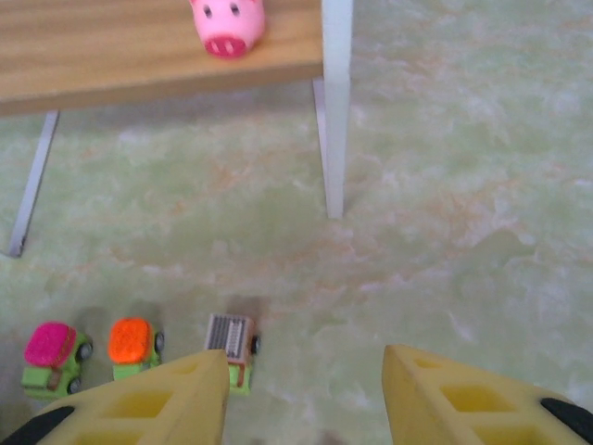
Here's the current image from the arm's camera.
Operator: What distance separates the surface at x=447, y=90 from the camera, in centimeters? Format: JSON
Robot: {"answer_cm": 35.5}
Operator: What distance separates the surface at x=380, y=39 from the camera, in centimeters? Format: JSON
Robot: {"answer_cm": 39.3}
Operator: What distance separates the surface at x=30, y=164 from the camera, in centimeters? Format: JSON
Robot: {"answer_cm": 35.4}
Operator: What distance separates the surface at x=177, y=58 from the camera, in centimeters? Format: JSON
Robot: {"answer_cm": 16.7}
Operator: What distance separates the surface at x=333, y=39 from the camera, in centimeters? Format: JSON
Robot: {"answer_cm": 14.6}
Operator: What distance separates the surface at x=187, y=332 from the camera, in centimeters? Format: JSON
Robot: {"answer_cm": 27.3}
